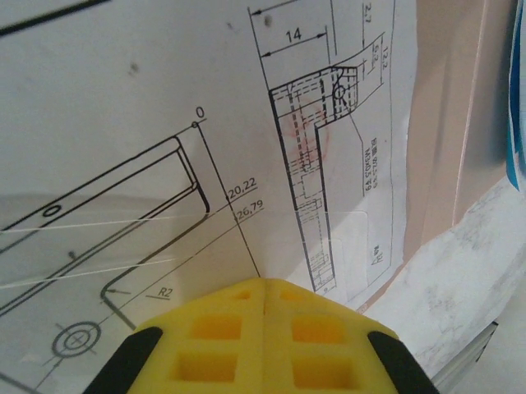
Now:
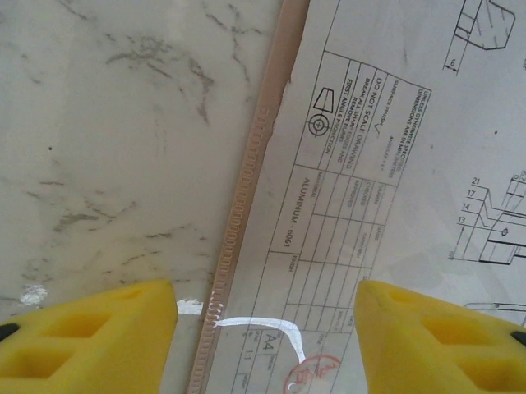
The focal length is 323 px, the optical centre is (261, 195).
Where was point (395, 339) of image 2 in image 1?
on the gripper
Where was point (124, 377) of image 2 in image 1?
on the gripper
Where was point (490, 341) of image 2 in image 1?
on the gripper
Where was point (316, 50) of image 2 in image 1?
out of view
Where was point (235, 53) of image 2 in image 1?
out of view
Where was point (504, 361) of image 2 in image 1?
on the gripper
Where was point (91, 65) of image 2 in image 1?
out of view
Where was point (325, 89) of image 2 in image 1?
out of view
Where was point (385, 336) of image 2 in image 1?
on the gripper
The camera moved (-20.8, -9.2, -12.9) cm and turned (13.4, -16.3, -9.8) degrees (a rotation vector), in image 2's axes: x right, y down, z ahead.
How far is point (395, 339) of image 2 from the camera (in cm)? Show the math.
Match in image 1: it moves with the camera, so can't triangulate
Depth by eye ≈ 6.9 cm
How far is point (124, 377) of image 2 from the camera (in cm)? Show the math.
Match in image 1: it moves with the camera, so can't triangulate
Depth by eye ≈ 6.6 cm
